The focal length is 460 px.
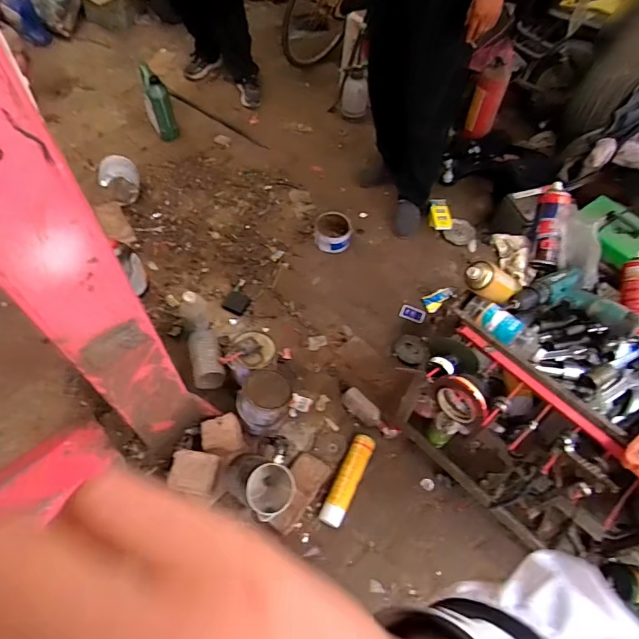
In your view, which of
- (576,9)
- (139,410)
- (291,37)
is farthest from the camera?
(291,37)

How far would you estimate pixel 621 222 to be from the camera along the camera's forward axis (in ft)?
5.387

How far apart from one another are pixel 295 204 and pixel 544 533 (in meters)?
1.545

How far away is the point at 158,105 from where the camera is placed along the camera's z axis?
7.067 ft

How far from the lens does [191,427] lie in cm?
147.3

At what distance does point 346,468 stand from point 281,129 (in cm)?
169.6

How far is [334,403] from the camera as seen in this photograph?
5.222ft

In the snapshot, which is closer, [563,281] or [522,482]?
[563,281]

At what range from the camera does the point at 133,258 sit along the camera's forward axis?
172.0 centimetres

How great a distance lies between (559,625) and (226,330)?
1597 mm

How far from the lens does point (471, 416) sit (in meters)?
0.879

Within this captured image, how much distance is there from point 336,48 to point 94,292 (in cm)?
224.9

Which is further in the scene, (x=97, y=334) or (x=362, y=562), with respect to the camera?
(x=362, y=562)

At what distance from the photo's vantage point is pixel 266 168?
86.31 inches

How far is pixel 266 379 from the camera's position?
4.636 ft

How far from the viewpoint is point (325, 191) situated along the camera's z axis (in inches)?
83.37

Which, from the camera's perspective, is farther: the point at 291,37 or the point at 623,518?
the point at 291,37

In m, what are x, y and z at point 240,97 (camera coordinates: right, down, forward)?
(-0.421, -1.177, 2.464)

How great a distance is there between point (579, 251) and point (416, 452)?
0.816 m

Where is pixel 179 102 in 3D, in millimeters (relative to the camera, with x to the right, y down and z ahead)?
(-720, -1117, 2393)

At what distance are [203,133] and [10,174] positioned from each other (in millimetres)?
1826

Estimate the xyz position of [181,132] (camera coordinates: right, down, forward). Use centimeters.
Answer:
(-68.8, -92.9, 230.6)

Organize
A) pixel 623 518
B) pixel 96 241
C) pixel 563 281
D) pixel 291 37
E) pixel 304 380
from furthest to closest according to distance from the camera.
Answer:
pixel 291 37 > pixel 304 380 > pixel 623 518 > pixel 563 281 > pixel 96 241
